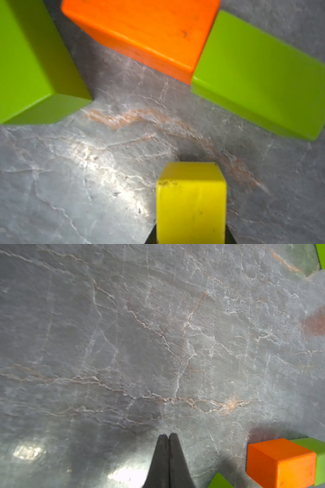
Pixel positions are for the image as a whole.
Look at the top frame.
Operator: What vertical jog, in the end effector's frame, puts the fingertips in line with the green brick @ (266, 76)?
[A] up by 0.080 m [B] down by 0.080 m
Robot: [A] up by 0.080 m
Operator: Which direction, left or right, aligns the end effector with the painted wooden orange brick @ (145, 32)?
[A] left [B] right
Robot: [A] left
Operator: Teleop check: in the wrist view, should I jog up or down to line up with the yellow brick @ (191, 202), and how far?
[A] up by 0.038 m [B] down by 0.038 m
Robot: [A] up by 0.038 m
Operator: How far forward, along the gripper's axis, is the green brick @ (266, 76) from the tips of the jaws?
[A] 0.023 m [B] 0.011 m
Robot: [B] 0.011 m
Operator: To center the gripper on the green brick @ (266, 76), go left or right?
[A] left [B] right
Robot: [B] right
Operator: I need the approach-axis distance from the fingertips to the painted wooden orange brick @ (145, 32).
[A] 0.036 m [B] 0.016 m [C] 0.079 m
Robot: [B] 0.016 m
